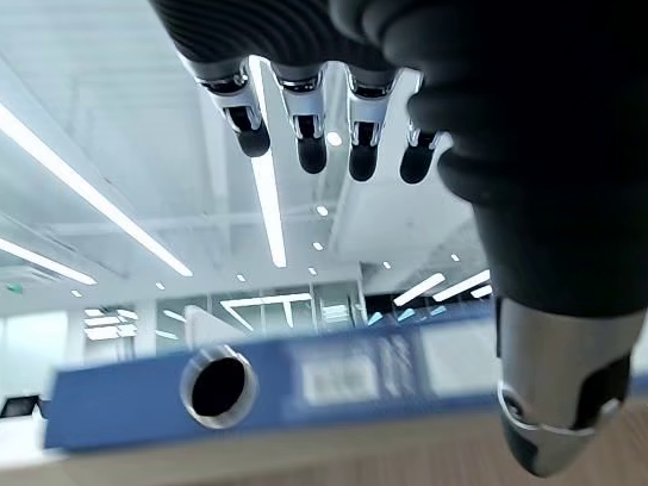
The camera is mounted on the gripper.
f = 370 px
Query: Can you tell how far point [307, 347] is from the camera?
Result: approx. 0.151 m
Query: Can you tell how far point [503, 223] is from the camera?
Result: approx. 0.059 m
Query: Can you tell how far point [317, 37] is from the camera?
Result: approx. 0.077 m
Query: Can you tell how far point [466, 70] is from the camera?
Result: approx. 0.051 m
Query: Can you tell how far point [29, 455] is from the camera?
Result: approx. 0.156 m
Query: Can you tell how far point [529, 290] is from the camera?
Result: approx. 0.062 m
